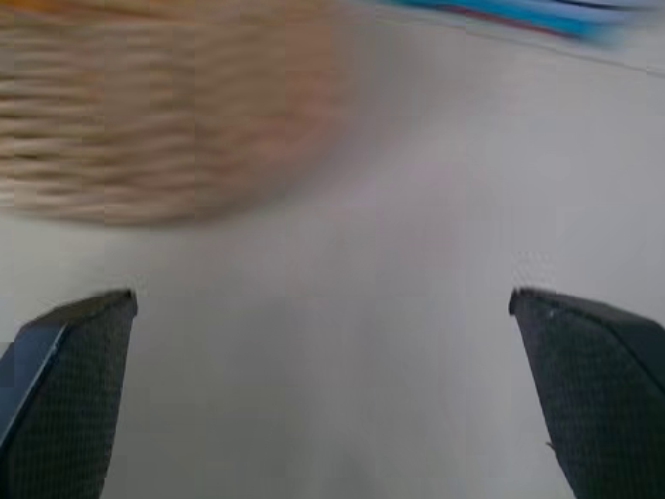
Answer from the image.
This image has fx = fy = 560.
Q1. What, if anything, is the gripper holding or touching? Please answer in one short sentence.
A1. The gripper does not appear to be holding anything.

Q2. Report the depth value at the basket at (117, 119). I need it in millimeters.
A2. Roughly 170 millimeters

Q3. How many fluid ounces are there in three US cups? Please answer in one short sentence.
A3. There are 24 US fluid ounces in three US cups.

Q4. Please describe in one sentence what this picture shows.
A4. The picture shows a blurry view of a pale surface with a tan, woven-looking object at the upper left, part of a blue object at the top right, and dark textured gripper fingers at the lower left and right.

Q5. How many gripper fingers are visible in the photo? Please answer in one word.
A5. Two

